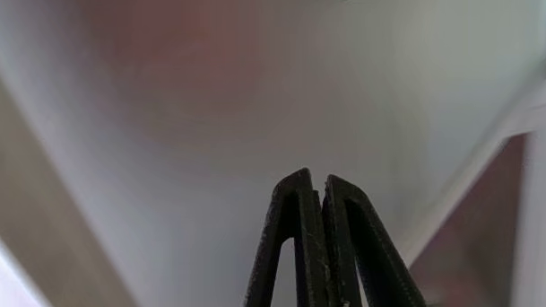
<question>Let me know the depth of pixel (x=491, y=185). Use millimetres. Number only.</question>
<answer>779</answer>
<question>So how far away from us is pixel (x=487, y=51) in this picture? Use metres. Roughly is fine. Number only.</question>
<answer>0.62</answer>
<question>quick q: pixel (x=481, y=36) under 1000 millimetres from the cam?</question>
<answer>yes</answer>
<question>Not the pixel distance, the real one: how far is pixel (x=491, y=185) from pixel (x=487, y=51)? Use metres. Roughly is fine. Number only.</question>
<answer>0.23</answer>
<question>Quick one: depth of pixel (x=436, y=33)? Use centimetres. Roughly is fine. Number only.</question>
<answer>58</answer>
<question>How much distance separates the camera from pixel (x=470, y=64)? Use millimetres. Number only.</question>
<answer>619</answer>
